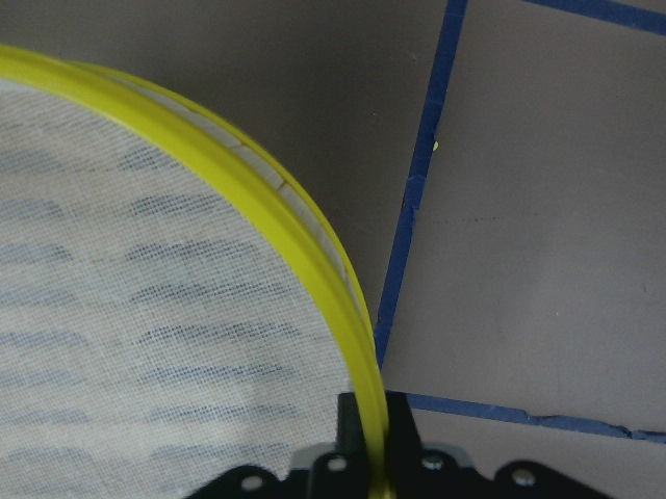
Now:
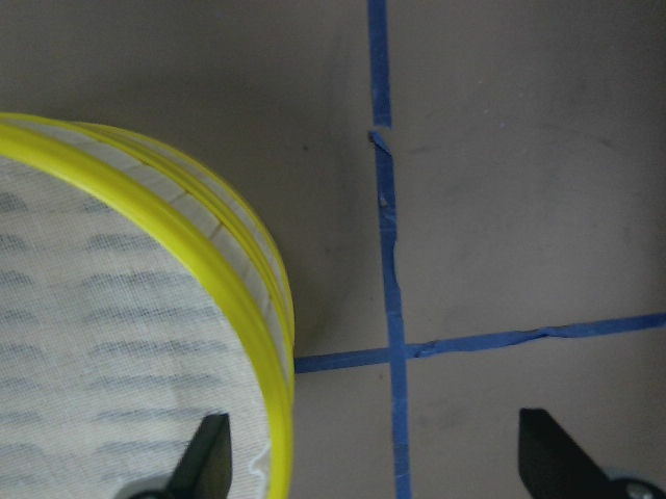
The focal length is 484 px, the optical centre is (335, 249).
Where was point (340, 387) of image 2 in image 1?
out of view
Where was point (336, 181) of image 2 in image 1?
out of view
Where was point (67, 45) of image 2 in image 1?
out of view
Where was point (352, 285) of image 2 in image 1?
out of view
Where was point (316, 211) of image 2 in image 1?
out of view
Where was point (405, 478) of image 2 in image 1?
out of view
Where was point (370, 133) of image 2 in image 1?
out of view
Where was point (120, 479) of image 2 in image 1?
moved
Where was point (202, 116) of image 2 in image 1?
out of view
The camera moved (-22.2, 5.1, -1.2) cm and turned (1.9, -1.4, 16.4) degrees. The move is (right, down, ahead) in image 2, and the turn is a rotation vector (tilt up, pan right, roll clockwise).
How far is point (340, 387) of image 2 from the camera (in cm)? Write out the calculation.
In image 1: out of view, so can't triangulate
Depth ~ 29.6 cm
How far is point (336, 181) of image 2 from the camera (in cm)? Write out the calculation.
In image 1: out of view, so can't triangulate
Depth ~ 26.9 cm
